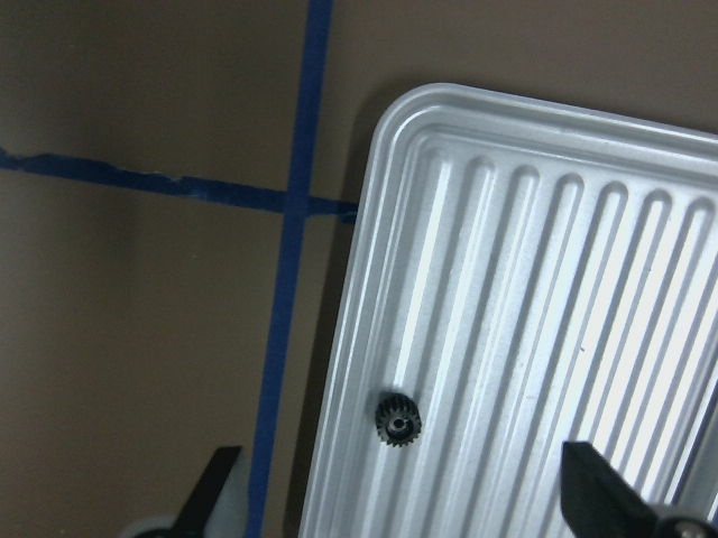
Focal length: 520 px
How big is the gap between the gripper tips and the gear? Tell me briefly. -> Estimated at 8.1 centimetres.
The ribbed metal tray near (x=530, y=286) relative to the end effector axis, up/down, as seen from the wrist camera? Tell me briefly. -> Approximately 4.3 centimetres up.
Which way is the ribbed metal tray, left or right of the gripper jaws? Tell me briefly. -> Hmm, right.
